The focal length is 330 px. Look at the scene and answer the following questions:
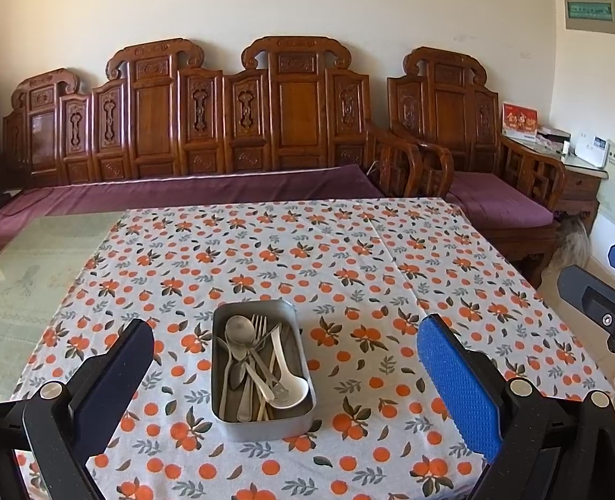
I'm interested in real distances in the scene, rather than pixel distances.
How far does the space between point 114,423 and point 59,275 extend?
72.8 centimetres

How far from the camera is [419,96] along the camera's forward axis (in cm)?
149.1

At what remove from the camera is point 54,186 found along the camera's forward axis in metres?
1.361

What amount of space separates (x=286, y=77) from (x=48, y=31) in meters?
1.404

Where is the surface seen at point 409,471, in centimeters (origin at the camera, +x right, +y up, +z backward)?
(12.6, -26.9, -31.8)

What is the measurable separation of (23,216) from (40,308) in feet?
3.138

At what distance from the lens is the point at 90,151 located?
137.1cm

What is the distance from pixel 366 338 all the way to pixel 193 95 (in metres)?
1.376

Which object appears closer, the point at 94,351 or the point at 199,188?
the point at 94,351

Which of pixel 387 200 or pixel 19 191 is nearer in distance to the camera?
pixel 387 200

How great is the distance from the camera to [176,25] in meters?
1.233

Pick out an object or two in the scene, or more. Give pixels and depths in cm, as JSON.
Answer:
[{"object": "metal tray", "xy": [261, 409], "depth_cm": 38.2}, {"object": "utensils", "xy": [258, 364], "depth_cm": 45.0}, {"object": "white scoop-shaped spoon", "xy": [289, 385], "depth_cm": 41.7}, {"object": "tablecloth", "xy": [340, 260], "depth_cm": 70.2}]

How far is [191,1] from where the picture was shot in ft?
3.877

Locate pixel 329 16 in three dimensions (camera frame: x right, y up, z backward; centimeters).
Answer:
(12.6, 112.8, -130.9)

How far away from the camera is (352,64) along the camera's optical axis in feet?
4.733

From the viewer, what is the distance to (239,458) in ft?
1.094

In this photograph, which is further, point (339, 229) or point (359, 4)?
point (359, 4)

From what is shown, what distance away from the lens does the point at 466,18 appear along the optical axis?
1.335 meters
